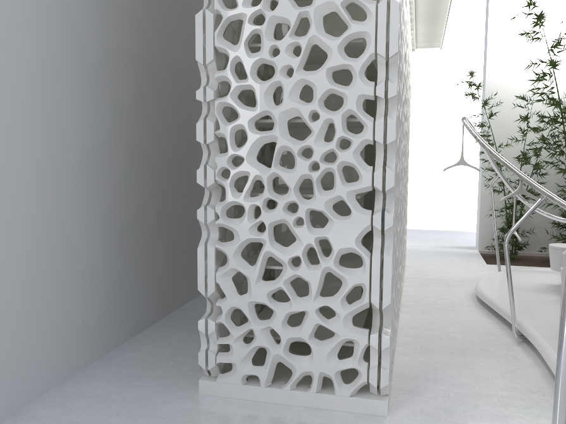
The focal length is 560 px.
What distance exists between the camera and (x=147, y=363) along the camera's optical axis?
14.2 feet

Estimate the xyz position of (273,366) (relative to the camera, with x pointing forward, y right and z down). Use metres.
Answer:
(3.67, -0.06, 1.02)

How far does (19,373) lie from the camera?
138 inches

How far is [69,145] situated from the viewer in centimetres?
394

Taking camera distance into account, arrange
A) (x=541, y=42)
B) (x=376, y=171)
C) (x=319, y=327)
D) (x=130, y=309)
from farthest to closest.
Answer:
1. (x=541, y=42)
2. (x=130, y=309)
3. (x=319, y=327)
4. (x=376, y=171)

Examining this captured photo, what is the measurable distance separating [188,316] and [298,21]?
10.8 feet

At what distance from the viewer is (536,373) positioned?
13.8 ft

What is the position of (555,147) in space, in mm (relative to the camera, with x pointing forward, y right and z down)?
(8565, 4136, -985)

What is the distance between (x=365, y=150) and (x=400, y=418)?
258 centimetres

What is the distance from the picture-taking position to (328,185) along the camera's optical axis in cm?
438

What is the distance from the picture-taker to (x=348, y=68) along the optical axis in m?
3.38

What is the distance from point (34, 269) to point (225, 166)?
4.65 feet

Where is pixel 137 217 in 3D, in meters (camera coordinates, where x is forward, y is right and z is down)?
(4.94, -1.30, 0.04)

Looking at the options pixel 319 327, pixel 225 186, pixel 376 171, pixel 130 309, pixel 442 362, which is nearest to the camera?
pixel 376 171

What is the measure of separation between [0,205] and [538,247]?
28.3 feet

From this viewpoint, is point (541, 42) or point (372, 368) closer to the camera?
point (372, 368)

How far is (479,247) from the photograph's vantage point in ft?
31.8

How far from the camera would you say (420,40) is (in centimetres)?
752

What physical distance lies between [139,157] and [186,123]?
3.63ft

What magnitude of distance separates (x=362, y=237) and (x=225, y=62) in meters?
1.48

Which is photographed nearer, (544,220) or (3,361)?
(3,361)

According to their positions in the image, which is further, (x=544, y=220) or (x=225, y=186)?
(x=544, y=220)

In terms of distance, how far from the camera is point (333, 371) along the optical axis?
3.54 m
